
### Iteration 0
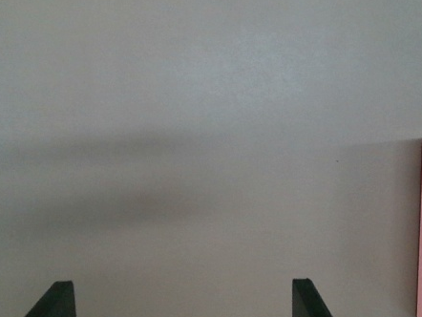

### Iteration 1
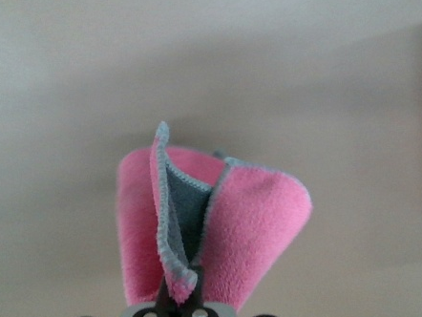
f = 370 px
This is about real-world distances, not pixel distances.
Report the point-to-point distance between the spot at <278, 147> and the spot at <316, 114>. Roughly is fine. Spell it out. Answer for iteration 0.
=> Seven centimetres.
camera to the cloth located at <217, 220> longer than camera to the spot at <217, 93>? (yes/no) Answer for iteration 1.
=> No.
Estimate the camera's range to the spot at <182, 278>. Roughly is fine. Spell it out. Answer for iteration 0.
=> Fifty-seven centimetres.
